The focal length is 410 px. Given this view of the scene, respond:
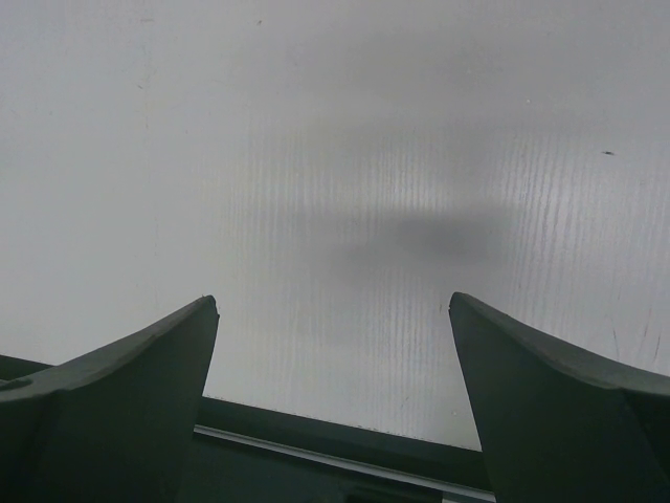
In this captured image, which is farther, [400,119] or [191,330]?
[400,119]

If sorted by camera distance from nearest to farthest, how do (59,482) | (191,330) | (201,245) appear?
(59,482) < (191,330) < (201,245)

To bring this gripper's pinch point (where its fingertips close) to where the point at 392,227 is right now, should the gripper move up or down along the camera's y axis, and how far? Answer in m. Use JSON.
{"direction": "up", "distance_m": 0.035}

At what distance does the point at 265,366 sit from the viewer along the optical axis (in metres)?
0.285

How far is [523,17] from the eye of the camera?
208 millimetres

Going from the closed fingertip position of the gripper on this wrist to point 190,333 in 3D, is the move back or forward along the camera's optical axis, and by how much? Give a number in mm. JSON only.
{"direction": "back", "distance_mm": 27}

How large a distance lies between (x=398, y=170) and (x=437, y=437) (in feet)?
0.547

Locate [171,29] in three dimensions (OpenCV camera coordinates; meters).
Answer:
(-0.109, -0.150, 0.266)

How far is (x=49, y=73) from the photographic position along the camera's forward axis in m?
0.301

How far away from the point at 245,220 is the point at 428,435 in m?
0.182

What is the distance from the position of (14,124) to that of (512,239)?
376mm

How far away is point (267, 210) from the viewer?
0.874 feet

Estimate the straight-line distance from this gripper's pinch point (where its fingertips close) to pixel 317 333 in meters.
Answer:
0.125

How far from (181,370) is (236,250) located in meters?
0.168

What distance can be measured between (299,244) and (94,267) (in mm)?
175

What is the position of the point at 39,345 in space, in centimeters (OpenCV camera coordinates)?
(-25.6, 7.6, 34.9)

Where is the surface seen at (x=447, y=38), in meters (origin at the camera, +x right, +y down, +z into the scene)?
(0.060, -0.119, 0.220)

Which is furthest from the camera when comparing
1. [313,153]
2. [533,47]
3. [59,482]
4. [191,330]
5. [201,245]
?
[201,245]

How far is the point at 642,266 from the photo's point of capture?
8.20 inches

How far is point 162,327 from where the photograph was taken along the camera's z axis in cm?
11.1

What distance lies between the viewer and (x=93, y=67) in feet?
0.947

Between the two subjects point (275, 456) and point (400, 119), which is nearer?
point (400, 119)

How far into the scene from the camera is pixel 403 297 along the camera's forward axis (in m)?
0.248

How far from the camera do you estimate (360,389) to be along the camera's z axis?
0.873 ft

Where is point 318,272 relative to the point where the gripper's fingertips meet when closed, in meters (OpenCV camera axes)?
(-0.010, -0.007, 0.113)

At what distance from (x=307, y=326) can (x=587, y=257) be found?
16.9 cm
